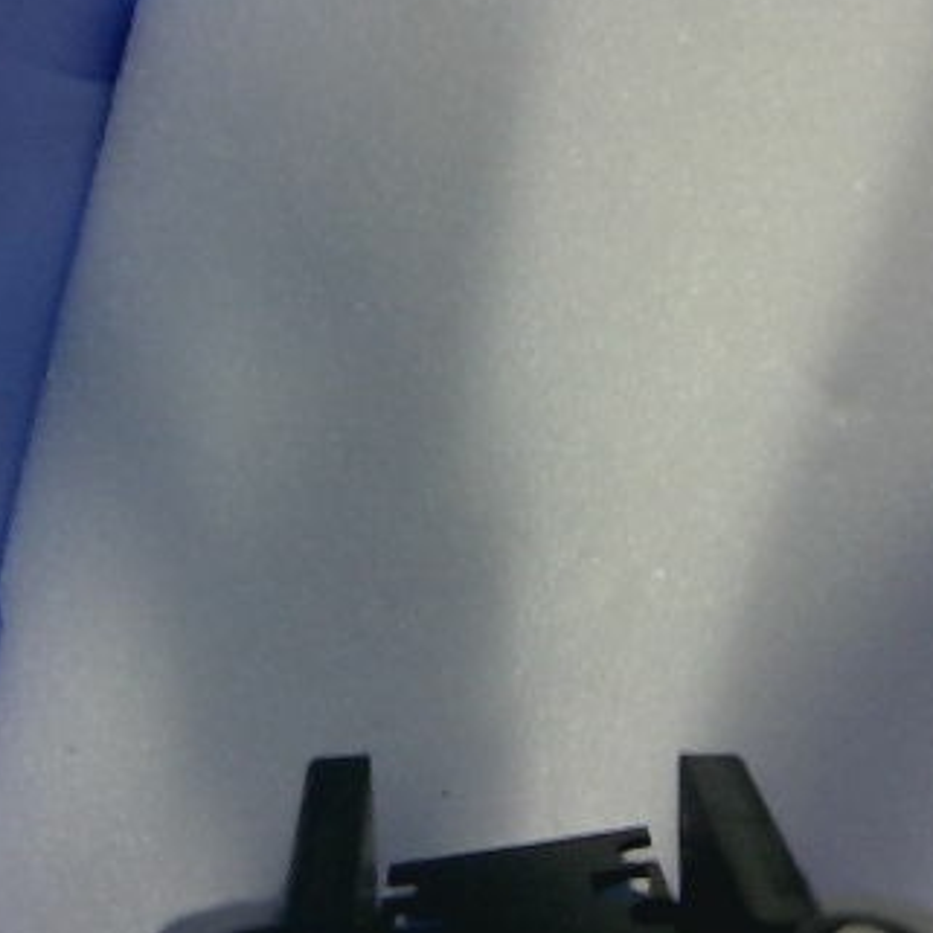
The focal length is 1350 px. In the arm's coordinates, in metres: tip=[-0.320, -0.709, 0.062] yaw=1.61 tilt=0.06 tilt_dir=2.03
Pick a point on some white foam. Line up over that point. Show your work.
White foam: pixel (713, 268)
Spot straight below the gripper: (525, 838)
Error right in the picture ≈ 0.030 m
Error up in the picture ≈ 0.067 m
Picture right, in the arm's axes = (cos(yaw), sin(yaw)) = (cos(1.61), sin(1.61)) = (-0.039, 0.999)
Picture up, in the arm's axes = (-sin(yaw), cos(yaw)) = (-0.999, -0.039)
Move = error right · picture right + error up · picture up = 0.030 · (-0.039, 0.999) + 0.067 · (-0.999, -0.039) = (-0.068, 0.027) m
Target = tip + move = (-0.320, -0.709) + (-0.068, 0.027) = (-0.388, -0.682) m
Length of the move = √((-0.068)² + 0.027²) = 0.073 m
Lined up already (within 0.02 m)? 0.073 ≥ 0.02, so no
